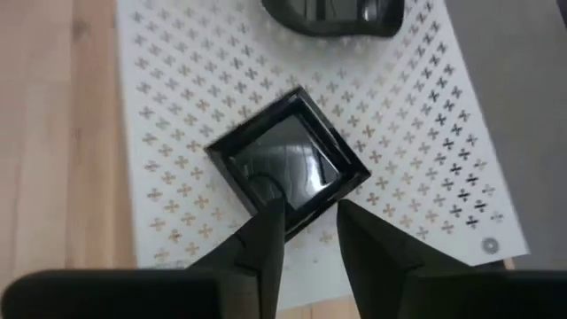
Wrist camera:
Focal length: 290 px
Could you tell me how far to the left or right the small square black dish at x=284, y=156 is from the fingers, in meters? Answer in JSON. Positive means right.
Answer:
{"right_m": -0.010}
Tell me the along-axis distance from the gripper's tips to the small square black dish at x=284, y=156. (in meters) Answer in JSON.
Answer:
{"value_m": 0.052}
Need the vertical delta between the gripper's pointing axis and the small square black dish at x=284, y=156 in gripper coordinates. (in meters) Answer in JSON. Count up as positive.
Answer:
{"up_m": 0.003}
